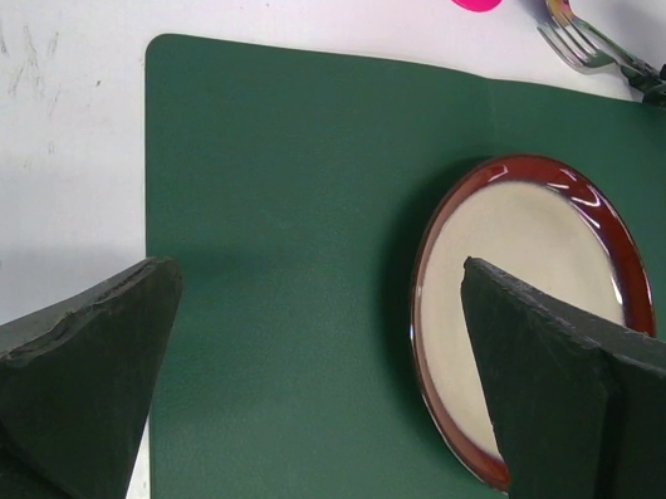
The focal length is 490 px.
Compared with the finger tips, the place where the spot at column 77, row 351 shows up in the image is lower.
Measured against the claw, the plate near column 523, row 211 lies right.
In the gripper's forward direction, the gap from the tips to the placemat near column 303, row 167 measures 0.108 meters.
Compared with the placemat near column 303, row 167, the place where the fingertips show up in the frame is lower.
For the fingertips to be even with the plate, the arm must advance 0.122 meters.
